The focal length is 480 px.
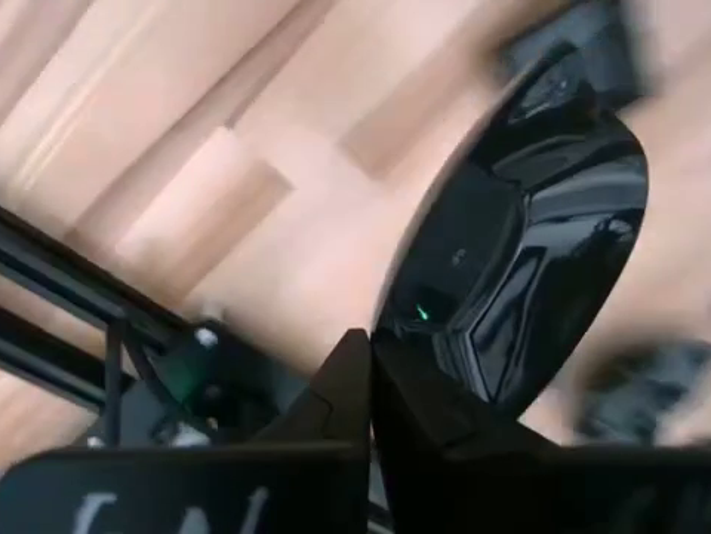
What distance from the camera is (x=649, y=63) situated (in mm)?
240

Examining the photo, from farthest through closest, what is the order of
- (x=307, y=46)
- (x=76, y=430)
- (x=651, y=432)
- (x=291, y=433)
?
(x=651, y=432)
(x=76, y=430)
(x=307, y=46)
(x=291, y=433)

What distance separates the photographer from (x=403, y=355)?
0.089 metres

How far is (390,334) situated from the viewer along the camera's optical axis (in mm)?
102

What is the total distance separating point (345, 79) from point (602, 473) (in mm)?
209

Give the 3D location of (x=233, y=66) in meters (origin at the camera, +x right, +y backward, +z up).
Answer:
(-0.053, -0.205, 0.087)

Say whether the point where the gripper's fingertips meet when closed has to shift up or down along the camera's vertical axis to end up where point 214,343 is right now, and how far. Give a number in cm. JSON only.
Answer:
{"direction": "down", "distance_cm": 2.1}

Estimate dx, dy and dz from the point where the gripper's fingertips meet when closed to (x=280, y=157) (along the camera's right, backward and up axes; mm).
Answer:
(-40, -121, 73)

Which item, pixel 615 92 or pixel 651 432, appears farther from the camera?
pixel 651 432

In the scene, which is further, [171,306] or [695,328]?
[695,328]

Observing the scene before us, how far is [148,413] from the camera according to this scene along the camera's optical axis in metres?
0.253

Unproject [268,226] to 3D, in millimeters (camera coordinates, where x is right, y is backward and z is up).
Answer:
(-46, -248, 21)

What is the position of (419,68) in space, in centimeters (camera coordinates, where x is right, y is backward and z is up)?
(2.9, -22.1, 9.0)

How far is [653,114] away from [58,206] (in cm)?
30.3

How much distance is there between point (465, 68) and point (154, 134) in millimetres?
146

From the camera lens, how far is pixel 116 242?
0.237 m

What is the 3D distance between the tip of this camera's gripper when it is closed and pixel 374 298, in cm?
17.6

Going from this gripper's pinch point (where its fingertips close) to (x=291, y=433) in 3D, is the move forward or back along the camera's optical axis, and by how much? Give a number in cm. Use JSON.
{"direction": "back", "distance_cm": 4.9}

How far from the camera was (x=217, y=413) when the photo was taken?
0.874ft

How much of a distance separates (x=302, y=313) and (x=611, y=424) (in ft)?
0.816

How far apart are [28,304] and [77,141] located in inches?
3.69

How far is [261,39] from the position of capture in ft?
0.663

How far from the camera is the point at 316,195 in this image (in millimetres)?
244

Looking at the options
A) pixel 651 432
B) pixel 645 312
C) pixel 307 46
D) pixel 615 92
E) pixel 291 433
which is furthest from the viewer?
pixel 651 432

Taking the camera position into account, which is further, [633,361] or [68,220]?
[633,361]

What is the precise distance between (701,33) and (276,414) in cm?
28.8

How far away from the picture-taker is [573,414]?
375 millimetres
